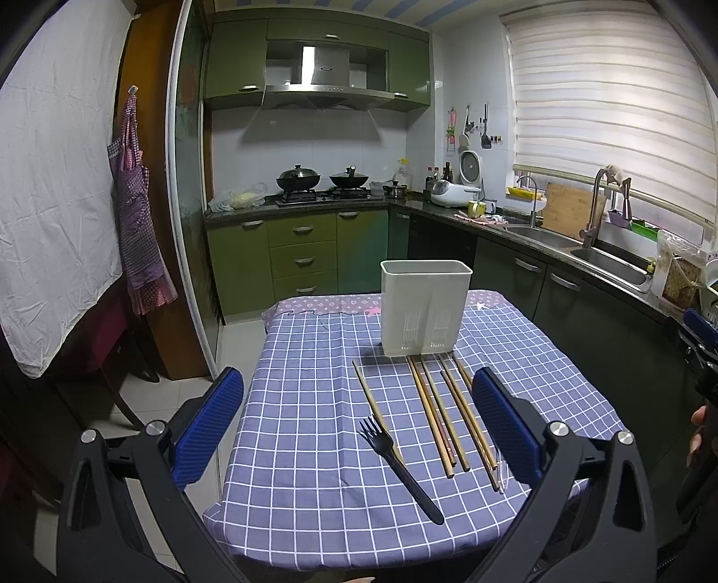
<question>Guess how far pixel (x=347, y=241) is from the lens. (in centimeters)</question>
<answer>I'd say 193.9 cm.</answer>
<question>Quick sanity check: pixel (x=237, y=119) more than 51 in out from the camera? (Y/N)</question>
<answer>Y.</answer>
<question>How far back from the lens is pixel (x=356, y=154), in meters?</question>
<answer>Its depth is about 2.210 m.</answer>
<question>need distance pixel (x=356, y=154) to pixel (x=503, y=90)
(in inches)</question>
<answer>Estimated: 53.7 in.</answer>
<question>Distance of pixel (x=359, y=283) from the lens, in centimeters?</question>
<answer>I'd say 213.4 cm.</answer>
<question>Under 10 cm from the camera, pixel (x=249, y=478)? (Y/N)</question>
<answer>N.</answer>
